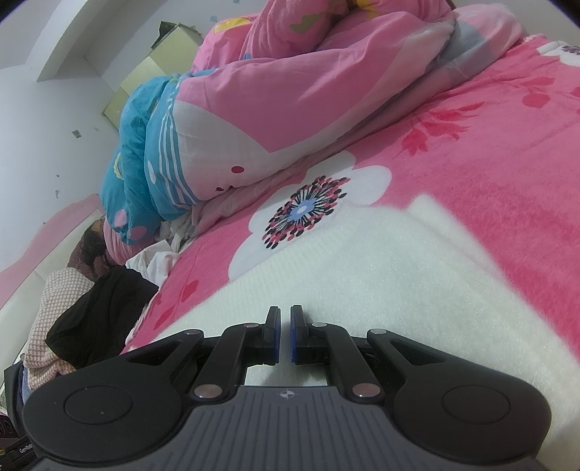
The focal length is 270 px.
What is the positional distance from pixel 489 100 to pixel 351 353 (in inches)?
13.86

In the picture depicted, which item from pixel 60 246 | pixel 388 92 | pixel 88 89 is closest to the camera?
pixel 388 92

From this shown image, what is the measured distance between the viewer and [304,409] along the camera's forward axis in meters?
0.051

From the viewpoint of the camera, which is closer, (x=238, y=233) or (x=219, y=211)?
(x=238, y=233)

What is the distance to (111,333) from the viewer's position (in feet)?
1.529

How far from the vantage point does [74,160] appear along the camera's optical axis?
141.5 centimetres

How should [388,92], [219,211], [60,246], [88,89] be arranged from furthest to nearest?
1. [88,89]
2. [60,246]
3. [219,211]
4. [388,92]

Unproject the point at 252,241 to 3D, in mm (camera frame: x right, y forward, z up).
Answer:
(-51, 387, 12)

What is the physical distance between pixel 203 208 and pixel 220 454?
0.618m

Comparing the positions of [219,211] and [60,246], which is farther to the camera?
[60,246]

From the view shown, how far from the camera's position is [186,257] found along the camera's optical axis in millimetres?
573

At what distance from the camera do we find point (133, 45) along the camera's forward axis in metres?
1.727

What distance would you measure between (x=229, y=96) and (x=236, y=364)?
34.2cm

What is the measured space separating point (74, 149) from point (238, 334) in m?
2.209

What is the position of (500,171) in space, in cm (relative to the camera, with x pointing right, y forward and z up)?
(16.2, 15.3, 5.9)

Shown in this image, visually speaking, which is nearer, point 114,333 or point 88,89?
point 114,333

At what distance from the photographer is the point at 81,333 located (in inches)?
17.41

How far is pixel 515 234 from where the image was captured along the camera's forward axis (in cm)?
11.4

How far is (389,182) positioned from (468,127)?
0.382 feet

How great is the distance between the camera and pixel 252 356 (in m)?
0.091

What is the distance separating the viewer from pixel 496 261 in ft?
0.373

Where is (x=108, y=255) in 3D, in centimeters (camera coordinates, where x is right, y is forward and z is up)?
(-74.0, 94.4, -2.4)

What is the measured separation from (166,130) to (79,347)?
481mm
